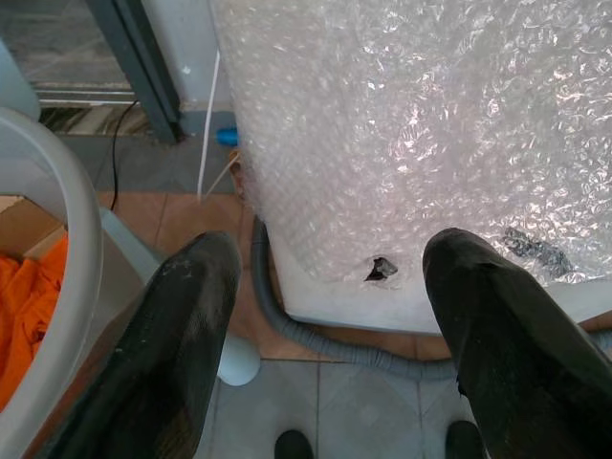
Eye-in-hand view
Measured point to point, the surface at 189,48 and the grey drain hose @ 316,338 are 67.1 centimeters apart.
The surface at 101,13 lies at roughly 73.3 centimeters from the camera.
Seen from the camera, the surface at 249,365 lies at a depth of 70.7 centimeters.
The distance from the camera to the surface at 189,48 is 84.2 centimeters.
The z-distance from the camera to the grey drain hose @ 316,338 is 75.3 centimeters.
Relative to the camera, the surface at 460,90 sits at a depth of 18.8 centimeters.
